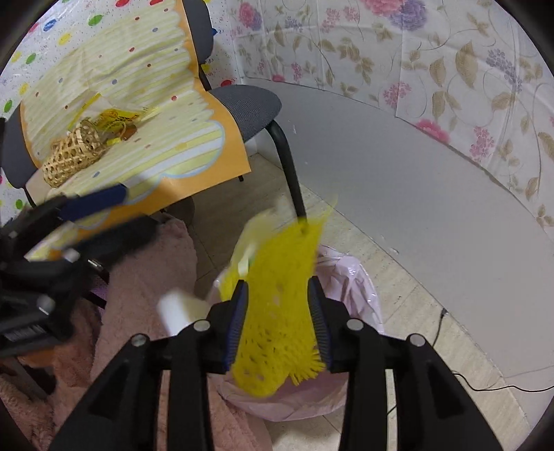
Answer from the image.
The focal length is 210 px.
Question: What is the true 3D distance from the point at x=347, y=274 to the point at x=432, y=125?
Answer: 32.1 cm

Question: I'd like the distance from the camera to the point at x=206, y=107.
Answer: 30.0 cm

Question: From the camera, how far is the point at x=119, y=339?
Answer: 18.4 cm

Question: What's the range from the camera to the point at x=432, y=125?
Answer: 27.8 cm

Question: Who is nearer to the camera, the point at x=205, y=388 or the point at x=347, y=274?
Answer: the point at x=205, y=388

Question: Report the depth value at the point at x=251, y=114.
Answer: 25.4 cm

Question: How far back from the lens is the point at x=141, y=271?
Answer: 27.7 cm

